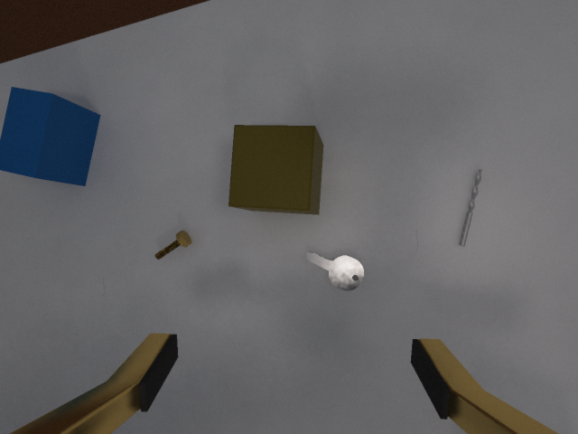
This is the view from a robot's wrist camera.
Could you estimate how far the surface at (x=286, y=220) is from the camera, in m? Close to 0.252 metres.
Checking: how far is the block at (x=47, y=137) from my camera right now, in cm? Estimated at 24.4 centimetres.
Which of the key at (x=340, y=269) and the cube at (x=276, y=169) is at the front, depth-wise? Should be the cube.
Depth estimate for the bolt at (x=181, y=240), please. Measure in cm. Roughly 25.5 centimetres.
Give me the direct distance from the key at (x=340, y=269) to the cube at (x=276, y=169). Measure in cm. About 8.3 centimetres, straight-line.
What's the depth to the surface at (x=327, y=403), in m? That's 0.242 metres.
